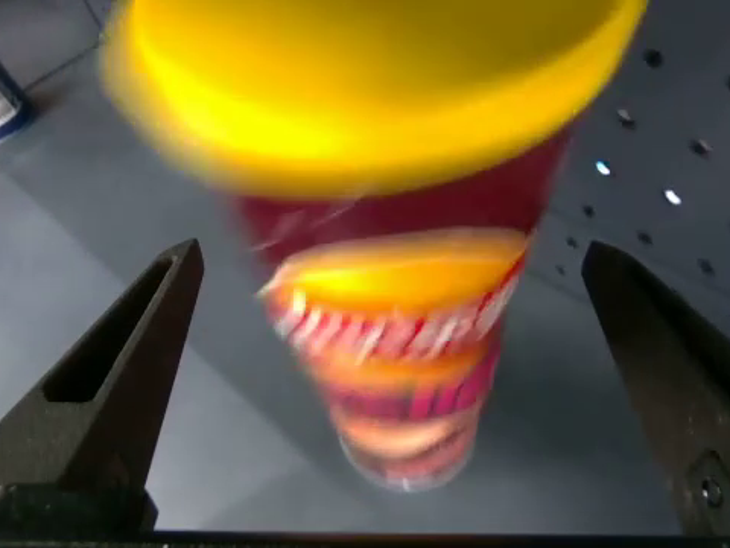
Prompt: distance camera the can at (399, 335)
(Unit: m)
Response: Its depth is about 0.094 m.

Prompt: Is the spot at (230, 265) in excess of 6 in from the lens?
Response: yes

